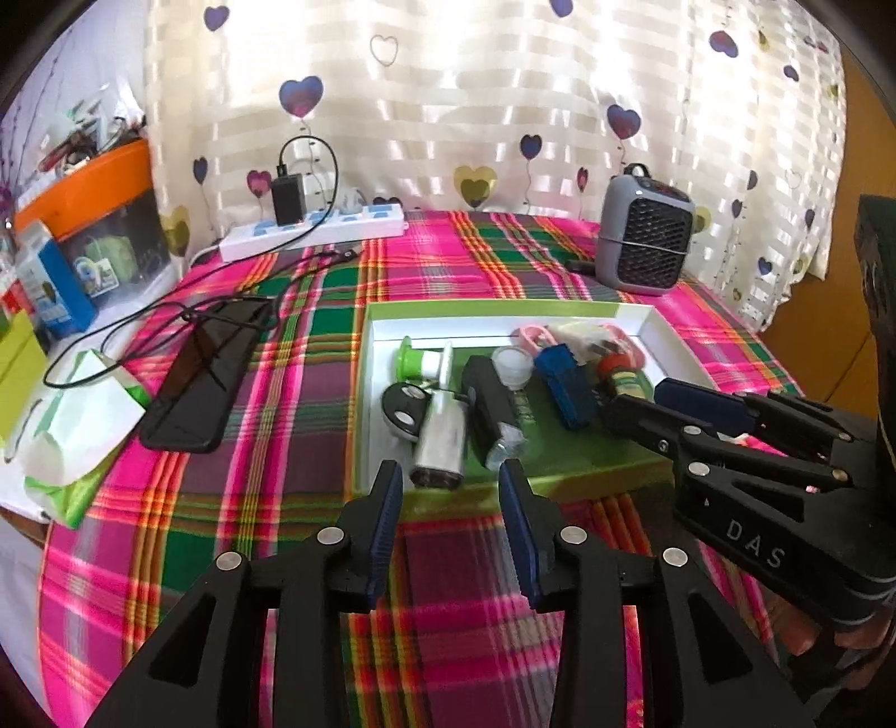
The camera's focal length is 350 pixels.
[request] With y pointing up, when moving the mouse from the white power strip located at (314,236) to the black phone located at (208,370), is the vertical offset positive or negative?
[reply] negative
[request] If the black phone located at (208,370) were turned to face away from the silver metal block located at (443,443), which way would it face in the image, right or left?
[reply] left
